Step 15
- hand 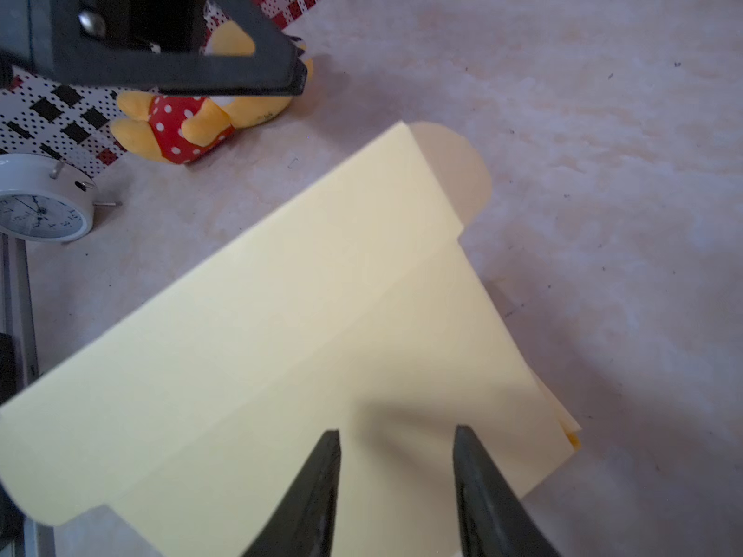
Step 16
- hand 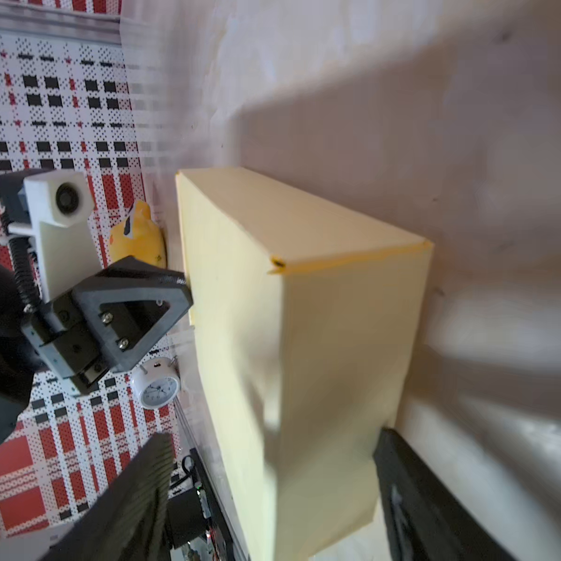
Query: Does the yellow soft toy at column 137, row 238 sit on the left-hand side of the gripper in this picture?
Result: yes
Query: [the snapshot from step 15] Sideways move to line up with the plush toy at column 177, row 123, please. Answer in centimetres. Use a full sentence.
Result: The lateral offset of the plush toy at column 177, row 123 from the gripper fingertips is 21.7 cm to the left.
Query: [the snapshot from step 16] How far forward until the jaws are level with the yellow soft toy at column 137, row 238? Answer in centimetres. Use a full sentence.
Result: The gripper's remaining advance to be level with the yellow soft toy at column 137, row 238 is 37.8 cm.
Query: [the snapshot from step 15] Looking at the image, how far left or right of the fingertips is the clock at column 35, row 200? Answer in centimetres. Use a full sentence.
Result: Measured left/right from the fingertips, the clock at column 35, row 200 sits 36.2 cm to the left.
